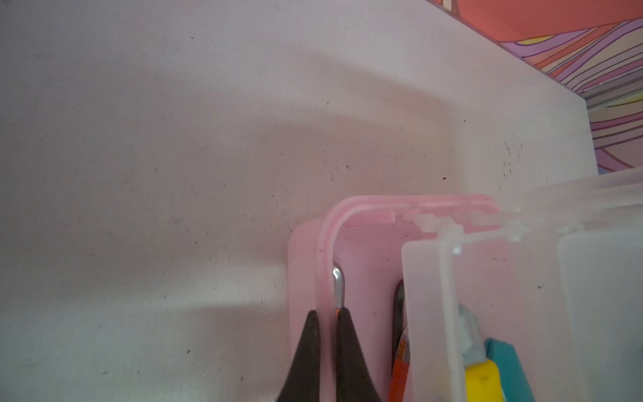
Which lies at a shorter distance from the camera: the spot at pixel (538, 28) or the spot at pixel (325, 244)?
the spot at pixel (325, 244)
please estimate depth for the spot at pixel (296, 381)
approximately 6.1 centimeters
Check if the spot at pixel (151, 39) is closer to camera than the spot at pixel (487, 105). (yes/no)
yes
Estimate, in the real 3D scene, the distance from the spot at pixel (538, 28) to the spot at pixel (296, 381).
approximately 54.7 centimeters
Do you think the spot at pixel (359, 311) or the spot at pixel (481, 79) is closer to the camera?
the spot at pixel (359, 311)
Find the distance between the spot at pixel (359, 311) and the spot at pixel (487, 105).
approximately 31.1 centimeters
